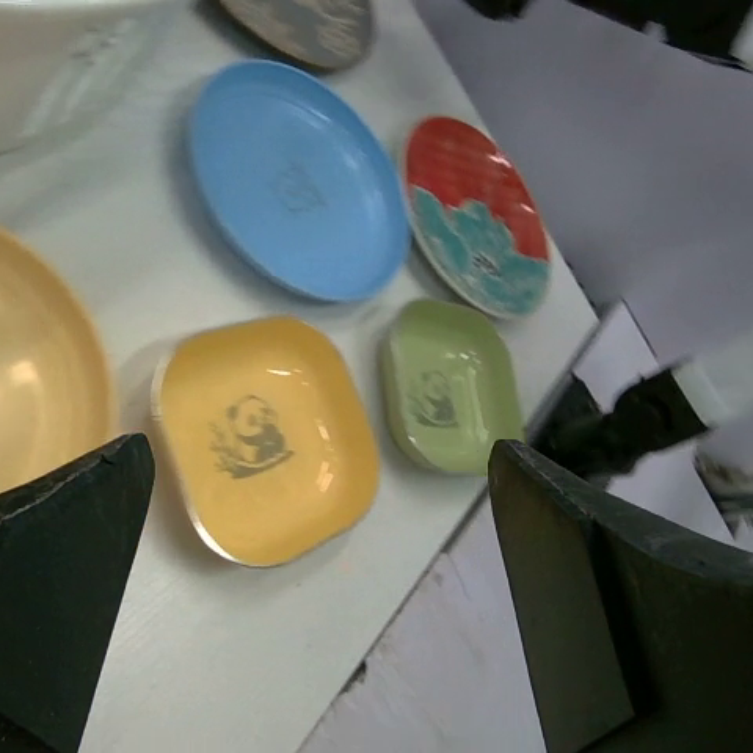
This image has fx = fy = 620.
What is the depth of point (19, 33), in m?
0.237
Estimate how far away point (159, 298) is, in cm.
38.9
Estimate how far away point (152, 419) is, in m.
0.332
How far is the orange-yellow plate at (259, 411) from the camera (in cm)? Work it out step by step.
True size: about 14.4 cm
Edges: (228, 327), (307, 549)
Size in the image = sqrt((307 - 228)^2 + (549 - 327)^2) = 236 px
Depth = focal length * true size / size in the image = 620 * 14.4 / 236 = 37.8 cm
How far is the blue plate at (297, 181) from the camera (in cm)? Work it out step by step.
True size: about 19.7 cm
Edges: (204, 89), (392, 276)
Size in the image = sqrt((392 - 204)^2 + (276 - 89)^2) = 265 px
Depth = focal length * true size / size in the image = 620 * 19.7 / 265 = 46.1 cm
